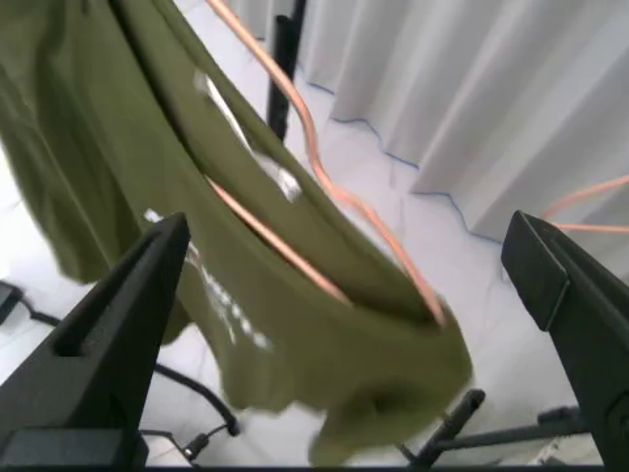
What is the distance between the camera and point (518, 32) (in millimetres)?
963

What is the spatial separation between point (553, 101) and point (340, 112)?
28.67 inches

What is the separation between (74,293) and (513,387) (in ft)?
4.013

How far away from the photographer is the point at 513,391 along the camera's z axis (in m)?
1.175

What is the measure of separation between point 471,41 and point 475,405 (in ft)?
3.134

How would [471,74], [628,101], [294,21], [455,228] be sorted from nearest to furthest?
[294,21], [628,101], [471,74], [455,228]

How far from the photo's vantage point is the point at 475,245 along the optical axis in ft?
4.586

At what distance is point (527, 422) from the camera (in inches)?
44.72

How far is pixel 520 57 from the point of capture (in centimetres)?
100.0

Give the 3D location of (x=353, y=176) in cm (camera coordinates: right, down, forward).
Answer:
(13.3, -20.7, 146.1)

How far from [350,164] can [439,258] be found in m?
0.444

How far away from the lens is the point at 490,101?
1.120 meters

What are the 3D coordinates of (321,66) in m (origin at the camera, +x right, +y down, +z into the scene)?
(0.026, -0.627, 1.559)

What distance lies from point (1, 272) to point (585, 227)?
1.477m

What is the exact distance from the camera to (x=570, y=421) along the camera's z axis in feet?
2.060

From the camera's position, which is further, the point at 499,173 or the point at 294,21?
the point at 499,173

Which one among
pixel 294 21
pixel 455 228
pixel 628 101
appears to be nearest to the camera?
pixel 294 21

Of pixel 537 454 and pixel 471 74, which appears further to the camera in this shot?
pixel 471 74

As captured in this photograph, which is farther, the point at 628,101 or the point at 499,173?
the point at 499,173

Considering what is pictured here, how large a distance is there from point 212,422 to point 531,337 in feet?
3.086

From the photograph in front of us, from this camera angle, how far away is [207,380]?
3.522 ft

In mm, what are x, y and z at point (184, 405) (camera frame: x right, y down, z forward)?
(-319, 415, 1034)

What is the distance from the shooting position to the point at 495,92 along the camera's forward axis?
1.096 m
